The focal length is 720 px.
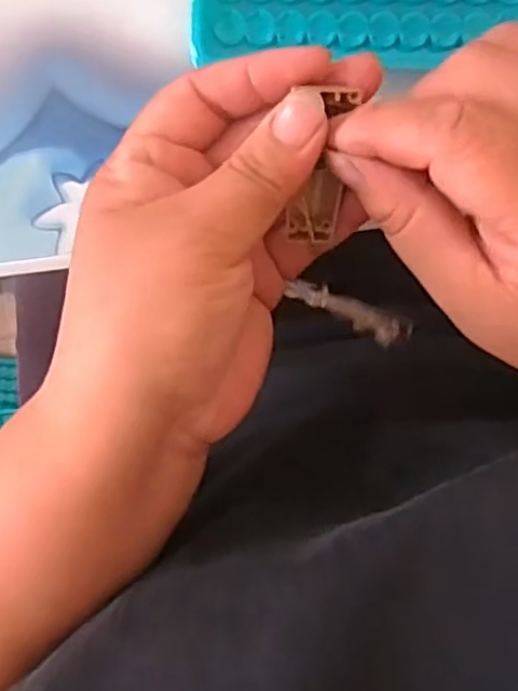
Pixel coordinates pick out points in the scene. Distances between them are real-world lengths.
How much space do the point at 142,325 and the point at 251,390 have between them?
0.054 m

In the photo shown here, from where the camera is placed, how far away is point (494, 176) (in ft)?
0.596

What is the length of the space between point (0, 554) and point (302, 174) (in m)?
0.139

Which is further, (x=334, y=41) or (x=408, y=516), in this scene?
(x=334, y=41)

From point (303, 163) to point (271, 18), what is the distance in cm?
8.2

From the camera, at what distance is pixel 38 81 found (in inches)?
9.87

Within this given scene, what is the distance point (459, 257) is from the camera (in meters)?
0.211

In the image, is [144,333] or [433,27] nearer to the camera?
[144,333]

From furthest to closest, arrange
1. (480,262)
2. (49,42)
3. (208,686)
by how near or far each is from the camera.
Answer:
(49,42)
(480,262)
(208,686)

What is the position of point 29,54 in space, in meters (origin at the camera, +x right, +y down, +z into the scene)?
(-0.086, -0.109, 0.247)

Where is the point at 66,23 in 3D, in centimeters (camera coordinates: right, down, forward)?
(-7.1, -11.9, 24.3)

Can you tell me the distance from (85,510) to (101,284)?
63 millimetres

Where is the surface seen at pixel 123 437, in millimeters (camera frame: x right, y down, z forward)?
(-38, 24, 201)

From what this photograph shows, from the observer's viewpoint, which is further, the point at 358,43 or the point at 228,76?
the point at 358,43

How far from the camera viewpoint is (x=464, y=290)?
215 mm

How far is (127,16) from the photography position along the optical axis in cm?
24.5

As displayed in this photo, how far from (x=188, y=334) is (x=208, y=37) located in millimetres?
122

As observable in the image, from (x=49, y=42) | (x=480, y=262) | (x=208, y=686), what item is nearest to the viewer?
(x=208, y=686)

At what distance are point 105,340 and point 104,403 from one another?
17 millimetres

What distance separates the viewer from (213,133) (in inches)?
8.66

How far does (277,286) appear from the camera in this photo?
0.814 feet

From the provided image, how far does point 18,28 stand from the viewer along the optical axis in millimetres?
244

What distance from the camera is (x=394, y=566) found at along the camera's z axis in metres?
0.200
